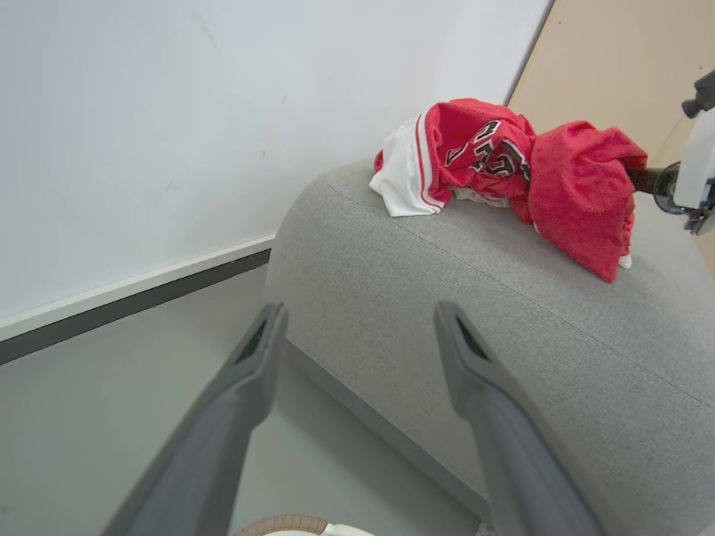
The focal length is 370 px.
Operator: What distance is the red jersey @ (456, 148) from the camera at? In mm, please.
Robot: 408 millimeters.
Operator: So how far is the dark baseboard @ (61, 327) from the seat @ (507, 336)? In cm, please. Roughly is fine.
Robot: 59 centimeters.
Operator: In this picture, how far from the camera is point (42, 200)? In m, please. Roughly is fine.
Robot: 0.42 meters.
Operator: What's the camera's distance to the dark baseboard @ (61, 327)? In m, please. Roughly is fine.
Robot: 0.50 meters.
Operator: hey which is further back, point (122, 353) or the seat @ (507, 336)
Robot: Point (122, 353).
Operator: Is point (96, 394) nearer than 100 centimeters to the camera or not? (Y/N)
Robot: Y.
